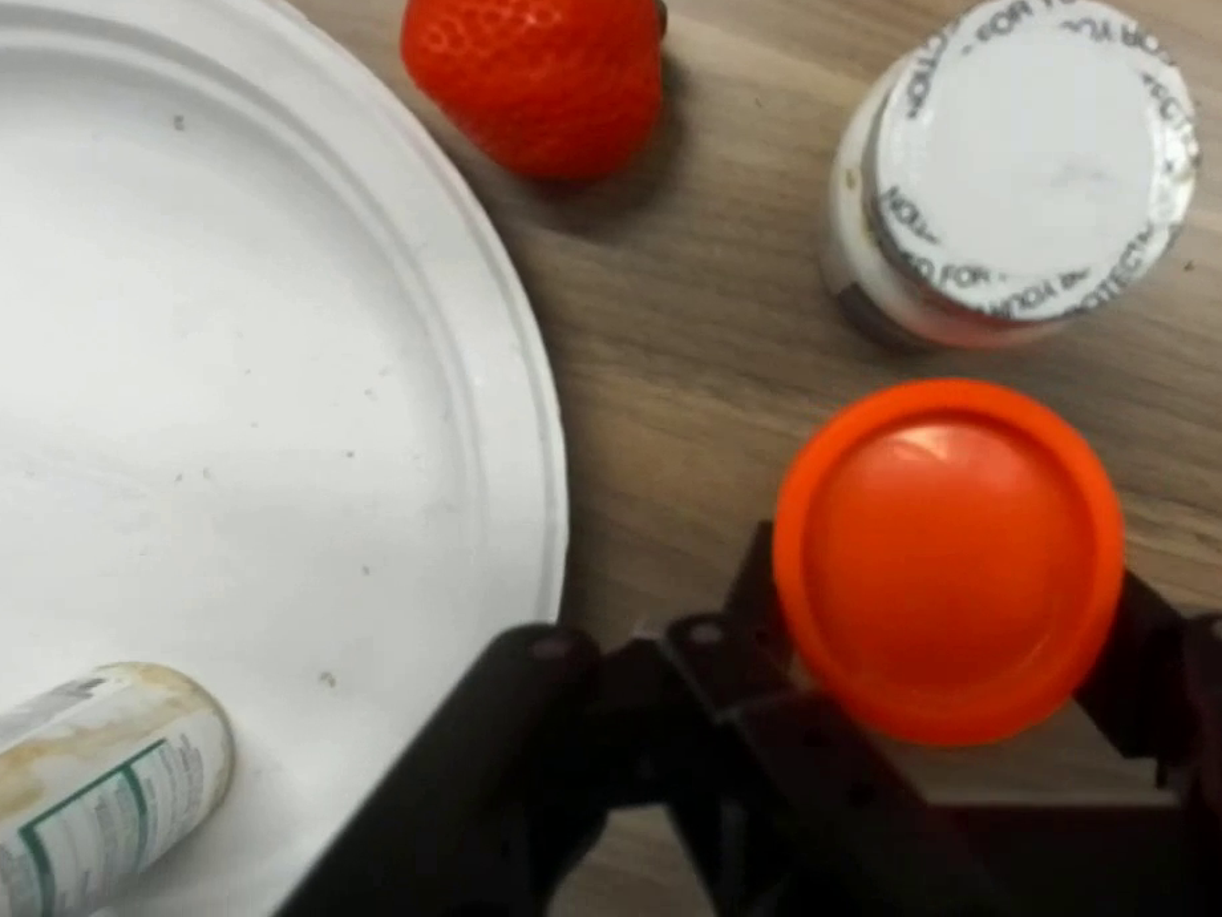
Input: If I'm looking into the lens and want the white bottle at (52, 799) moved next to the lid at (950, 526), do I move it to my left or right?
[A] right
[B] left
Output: [B]
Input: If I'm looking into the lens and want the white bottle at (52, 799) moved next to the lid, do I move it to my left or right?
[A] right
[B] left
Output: [B]
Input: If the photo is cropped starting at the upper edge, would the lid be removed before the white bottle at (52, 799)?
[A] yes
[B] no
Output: [A]
